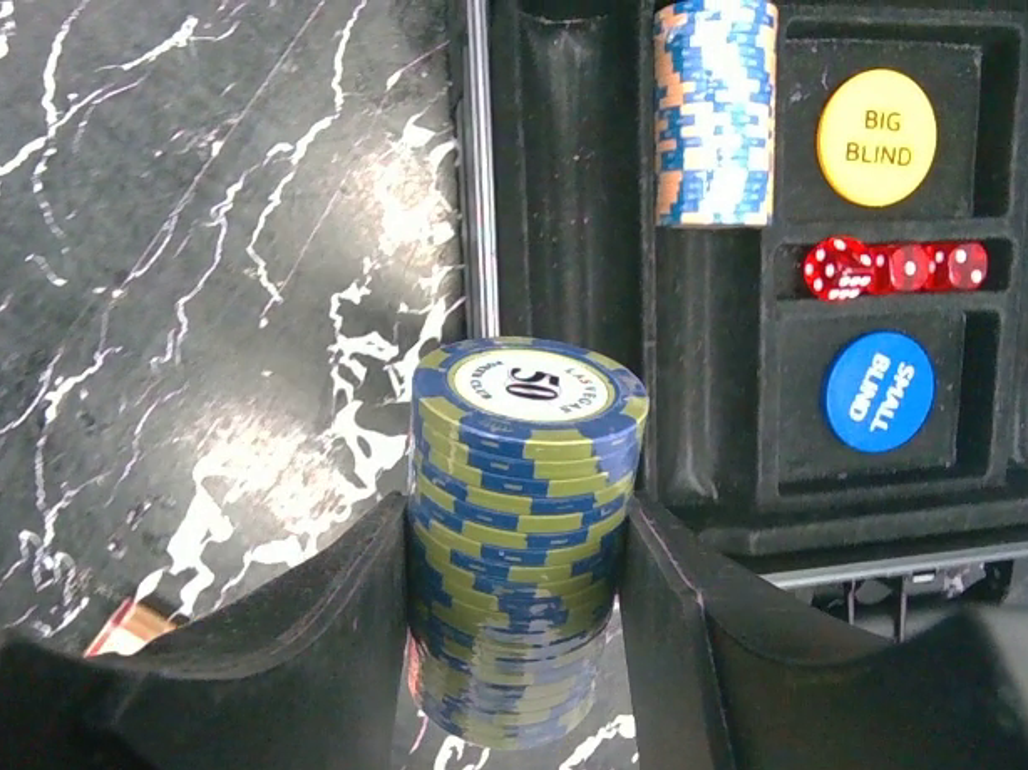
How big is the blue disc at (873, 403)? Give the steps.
Real size ≈ 4.8 cm
Edges: (856, 449), (901, 336)
Apparent size = √((901 - 856)² + (449 - 336)²) = 122 px
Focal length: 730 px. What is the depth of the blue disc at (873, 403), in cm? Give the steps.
Depth = focal length · real size / apparent size = 730 · 4.8 / 122 = 28.7 cm
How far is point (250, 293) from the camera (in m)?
0.25
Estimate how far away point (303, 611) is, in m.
0.08
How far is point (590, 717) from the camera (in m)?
0.31
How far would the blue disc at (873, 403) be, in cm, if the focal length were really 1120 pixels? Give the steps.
Depth = focal length · real size / apparent size = 1120 · 4.8 / 122 = 44.1 cm
